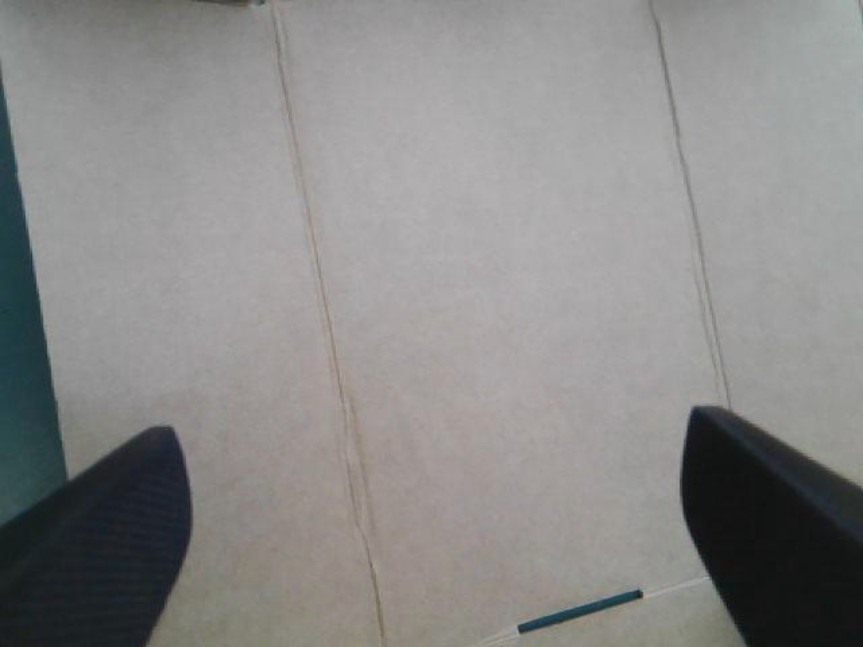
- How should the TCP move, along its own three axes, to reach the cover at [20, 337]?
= Left 0.155 m, down 0.036 m, forward 0.135 m
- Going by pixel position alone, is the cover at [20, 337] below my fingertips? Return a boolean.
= False
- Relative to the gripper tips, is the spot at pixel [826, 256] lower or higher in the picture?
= Higher
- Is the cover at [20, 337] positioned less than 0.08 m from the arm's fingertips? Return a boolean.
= False
